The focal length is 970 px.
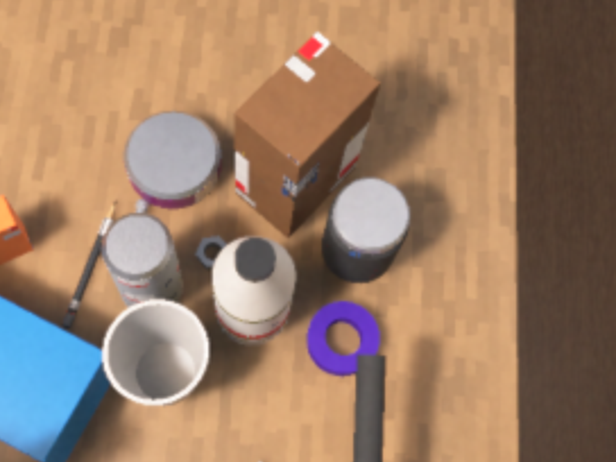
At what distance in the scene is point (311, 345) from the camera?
2.690 ft

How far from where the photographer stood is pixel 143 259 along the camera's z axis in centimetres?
71.4

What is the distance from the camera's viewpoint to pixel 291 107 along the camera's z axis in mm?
710

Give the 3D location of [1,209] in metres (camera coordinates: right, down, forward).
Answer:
(-0.249, -0.018, 0.780)

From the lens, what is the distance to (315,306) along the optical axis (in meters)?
0.850

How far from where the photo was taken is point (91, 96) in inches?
35.28

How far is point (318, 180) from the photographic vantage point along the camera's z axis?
78.7cm

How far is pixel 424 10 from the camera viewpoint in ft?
3.106

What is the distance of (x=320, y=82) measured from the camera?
0.718 m

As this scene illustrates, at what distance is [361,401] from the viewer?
711 mm
